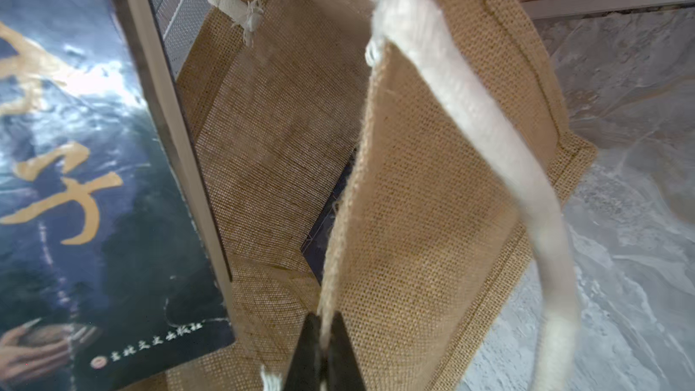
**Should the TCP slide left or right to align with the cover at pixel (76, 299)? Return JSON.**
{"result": "left"}

